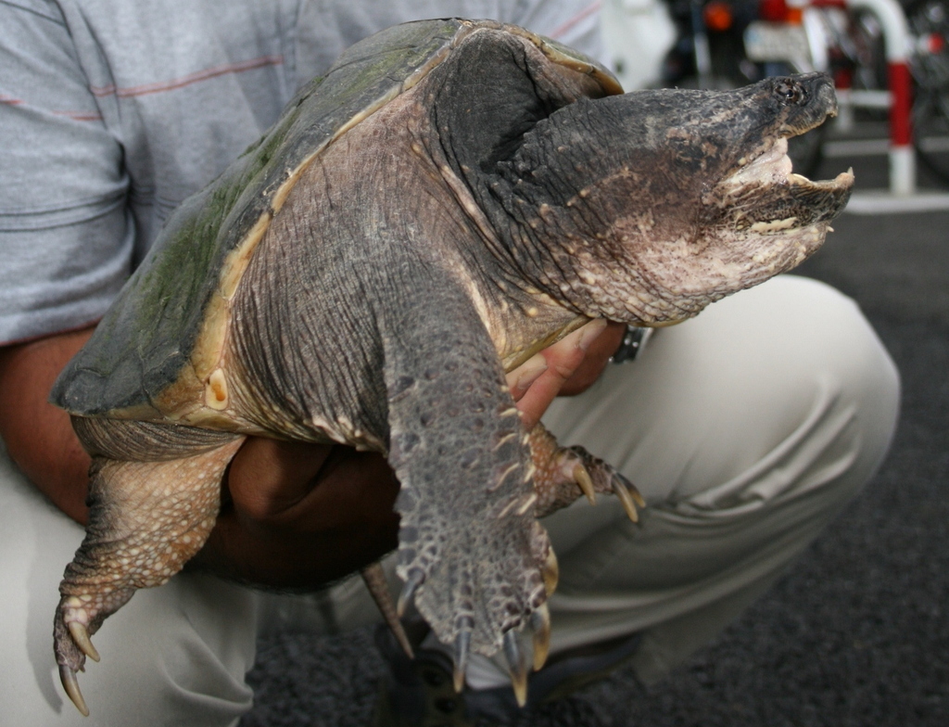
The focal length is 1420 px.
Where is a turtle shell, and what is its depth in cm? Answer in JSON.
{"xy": [235, 218], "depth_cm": 74.4}
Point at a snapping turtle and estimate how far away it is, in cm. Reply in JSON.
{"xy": [423, 304], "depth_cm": 71.2}
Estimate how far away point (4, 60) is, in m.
0.94
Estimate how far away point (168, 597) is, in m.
0.95
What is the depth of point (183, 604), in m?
0.96
